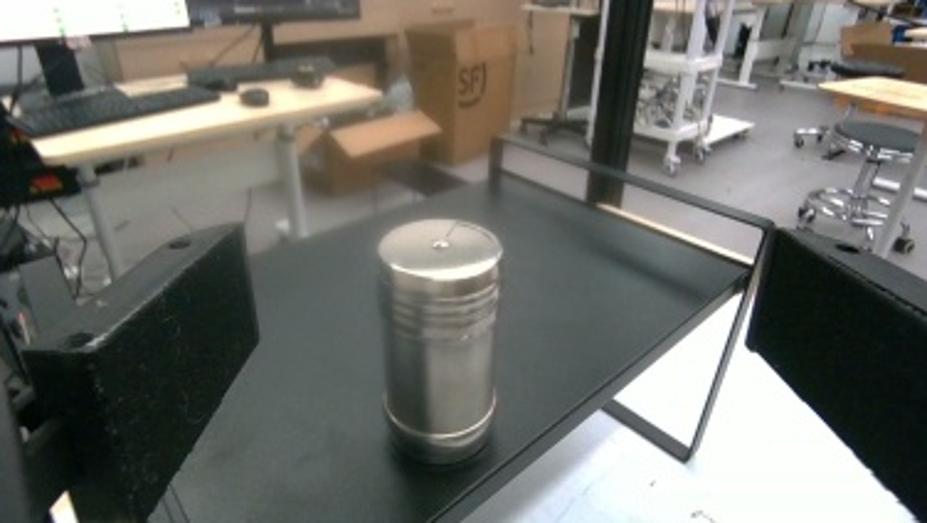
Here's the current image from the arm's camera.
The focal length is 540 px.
> how long the canister is? [m]
around 0.087 metres
> What's the minimum gripper opening that fits around the canister? [m]
It's about 0.036 metres across.
